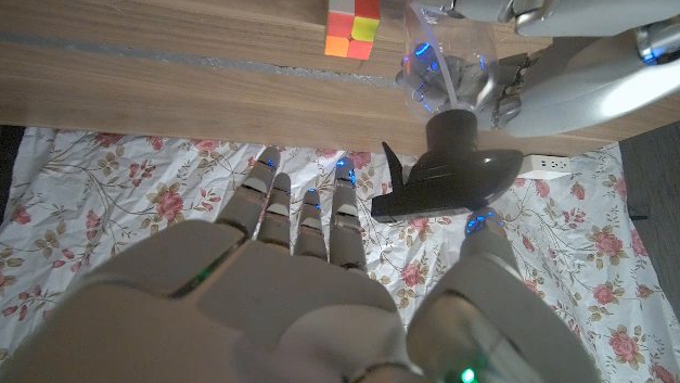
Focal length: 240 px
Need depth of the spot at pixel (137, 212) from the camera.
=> 20.9in
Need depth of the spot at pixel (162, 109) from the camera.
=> 18.0in
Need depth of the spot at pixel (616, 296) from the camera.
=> 24.8in
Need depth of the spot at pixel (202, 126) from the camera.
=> 20.3in
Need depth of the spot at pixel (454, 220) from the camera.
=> 24.0in
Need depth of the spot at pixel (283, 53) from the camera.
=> 13.1in
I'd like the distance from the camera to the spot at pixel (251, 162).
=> 23.3in
